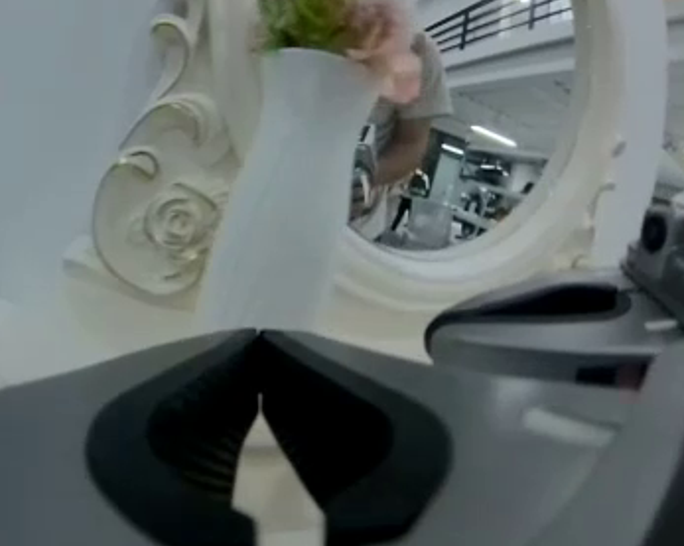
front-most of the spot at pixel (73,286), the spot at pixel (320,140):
The spot at pixel (320,140).
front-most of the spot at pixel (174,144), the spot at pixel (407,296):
The spot at pixel (174,144).
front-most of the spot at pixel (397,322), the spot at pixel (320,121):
The spot at pixel (320,121).
